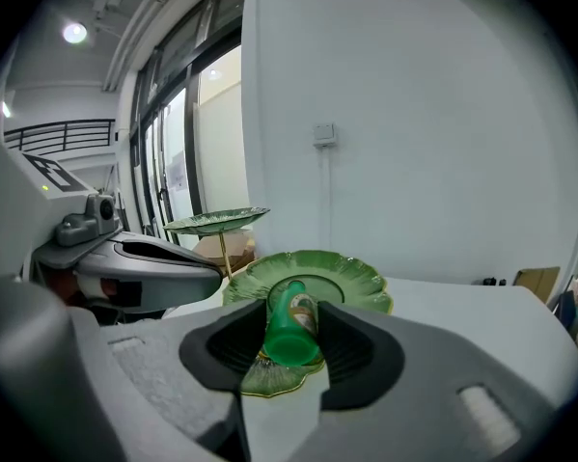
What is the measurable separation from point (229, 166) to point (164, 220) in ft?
4.777

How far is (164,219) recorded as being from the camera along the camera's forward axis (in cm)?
168.0

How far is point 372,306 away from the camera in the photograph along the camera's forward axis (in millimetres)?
136

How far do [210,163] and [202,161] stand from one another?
0.147 meters

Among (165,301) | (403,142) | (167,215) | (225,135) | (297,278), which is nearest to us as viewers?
(165,301)

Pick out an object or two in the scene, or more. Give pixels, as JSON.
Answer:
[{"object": "small green bottle", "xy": [292, 324]}]

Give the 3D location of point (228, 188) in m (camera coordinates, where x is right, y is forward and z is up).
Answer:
(-0.506, 1.138, 0.354)

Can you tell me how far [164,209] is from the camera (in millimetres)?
1621

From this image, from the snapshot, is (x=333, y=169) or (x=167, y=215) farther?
(x=167, y=215)

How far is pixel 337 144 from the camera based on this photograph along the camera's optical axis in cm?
47.8

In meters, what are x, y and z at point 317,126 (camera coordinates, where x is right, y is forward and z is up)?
(0.105, 0.458, 0.378)

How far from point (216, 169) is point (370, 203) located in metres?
1.219

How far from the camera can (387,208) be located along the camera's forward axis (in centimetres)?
46.8

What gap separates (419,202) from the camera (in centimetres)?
41.1

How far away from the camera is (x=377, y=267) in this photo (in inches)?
21.03

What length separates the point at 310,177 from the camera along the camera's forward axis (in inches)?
21.81

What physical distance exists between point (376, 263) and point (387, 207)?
0.227m

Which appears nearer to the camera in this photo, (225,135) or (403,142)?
(403,142)
